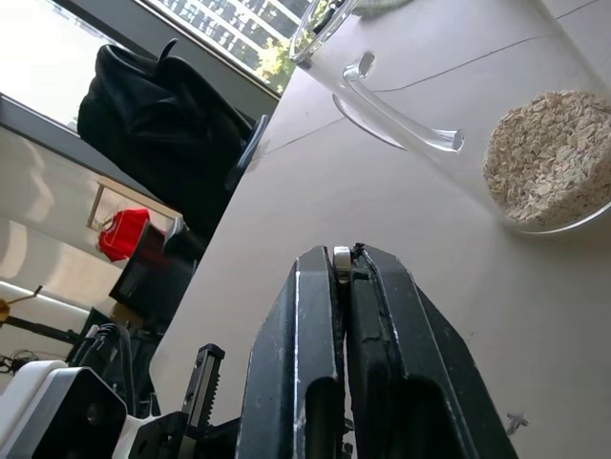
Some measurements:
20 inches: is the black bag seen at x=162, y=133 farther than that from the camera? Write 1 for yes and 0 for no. 1
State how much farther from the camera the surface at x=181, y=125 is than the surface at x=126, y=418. Around 31.8 inches deeper.
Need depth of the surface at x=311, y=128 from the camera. Depth: 17.9 inches.
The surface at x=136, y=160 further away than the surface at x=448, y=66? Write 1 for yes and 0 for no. 1
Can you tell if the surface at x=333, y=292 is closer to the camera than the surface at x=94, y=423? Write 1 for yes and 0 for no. 1
